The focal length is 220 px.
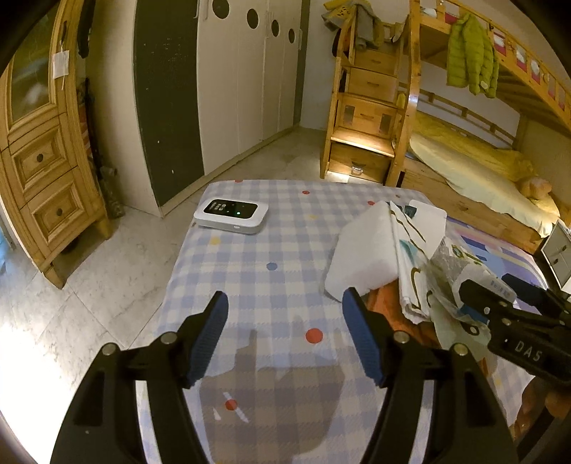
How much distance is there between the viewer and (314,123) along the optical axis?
240.4 cm

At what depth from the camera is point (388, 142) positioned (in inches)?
50.55

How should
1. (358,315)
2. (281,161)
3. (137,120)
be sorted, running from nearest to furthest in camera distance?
(358,315)
(137,120)
(281,161)

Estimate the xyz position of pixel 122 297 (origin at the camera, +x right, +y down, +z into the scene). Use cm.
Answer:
(-59.4, 20.6, 63.0)

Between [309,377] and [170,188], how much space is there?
107.1cm

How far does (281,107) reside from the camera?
1.83m

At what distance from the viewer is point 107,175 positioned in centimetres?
84.9

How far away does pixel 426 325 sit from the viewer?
0.16 m

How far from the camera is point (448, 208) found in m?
1.11

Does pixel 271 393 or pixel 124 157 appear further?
pixel 124 157

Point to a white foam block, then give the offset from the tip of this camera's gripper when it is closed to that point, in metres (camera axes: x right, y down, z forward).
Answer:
(364, 250), offset (0.071, -0.027, 0.054)

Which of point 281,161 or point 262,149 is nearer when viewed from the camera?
point 281,161

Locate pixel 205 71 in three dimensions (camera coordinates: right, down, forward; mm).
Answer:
(-407, -875, 824)

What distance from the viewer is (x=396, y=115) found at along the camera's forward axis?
120.4 centimetres

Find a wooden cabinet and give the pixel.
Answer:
(46, 161)

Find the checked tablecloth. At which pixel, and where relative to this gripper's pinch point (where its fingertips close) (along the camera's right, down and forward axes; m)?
(271,250), offset (-0.015, -0.025, 0.123)

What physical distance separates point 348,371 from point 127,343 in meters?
0.69

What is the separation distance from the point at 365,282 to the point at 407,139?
1.20 meters

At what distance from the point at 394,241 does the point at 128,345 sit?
749 mm

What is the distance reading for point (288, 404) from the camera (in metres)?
0.13
